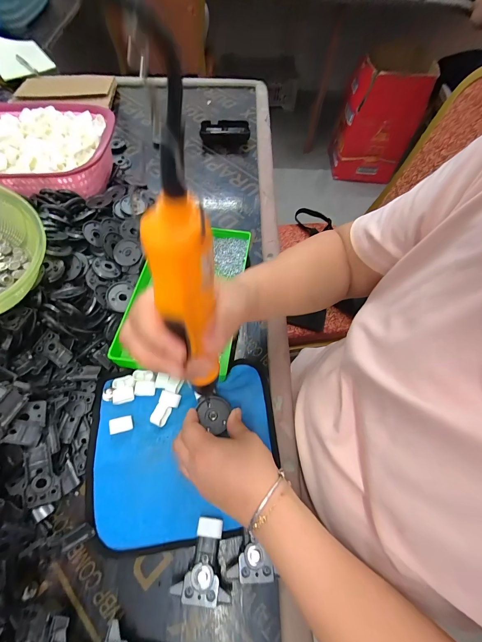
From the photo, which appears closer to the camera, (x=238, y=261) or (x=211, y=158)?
(x=238, y=261)

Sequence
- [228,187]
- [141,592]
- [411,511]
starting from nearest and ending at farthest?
[411,511], [141,592], [228,187]

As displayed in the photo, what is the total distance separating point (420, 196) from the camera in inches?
10.19

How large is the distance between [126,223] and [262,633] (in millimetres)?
544

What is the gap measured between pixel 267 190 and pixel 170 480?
509mm

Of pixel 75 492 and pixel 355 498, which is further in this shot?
pixel 75 492

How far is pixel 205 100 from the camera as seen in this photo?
0.73 metres

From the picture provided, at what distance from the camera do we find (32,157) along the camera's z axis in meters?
0.47

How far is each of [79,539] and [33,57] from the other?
3.725ft

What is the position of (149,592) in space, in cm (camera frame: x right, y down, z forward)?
(-9.0, 26.7, 28.4)

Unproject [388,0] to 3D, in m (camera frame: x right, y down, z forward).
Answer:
(0.589, -1.279, 1.149)

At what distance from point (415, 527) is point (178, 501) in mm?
224

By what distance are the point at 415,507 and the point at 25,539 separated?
0.35 meters

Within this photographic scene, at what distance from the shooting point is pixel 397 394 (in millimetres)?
229

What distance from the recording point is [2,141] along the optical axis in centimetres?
45.5

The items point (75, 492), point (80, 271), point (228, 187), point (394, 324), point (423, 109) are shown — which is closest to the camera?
point (394, 324)

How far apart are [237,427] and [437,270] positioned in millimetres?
239

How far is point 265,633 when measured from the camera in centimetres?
27.4

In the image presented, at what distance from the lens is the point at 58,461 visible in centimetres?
32.5

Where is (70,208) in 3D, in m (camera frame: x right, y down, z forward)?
(-0.274, -0.180, 0.463)

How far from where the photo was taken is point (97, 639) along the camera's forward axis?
26.6 cm

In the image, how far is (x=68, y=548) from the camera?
0.29m

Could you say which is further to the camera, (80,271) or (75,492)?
(80,271)
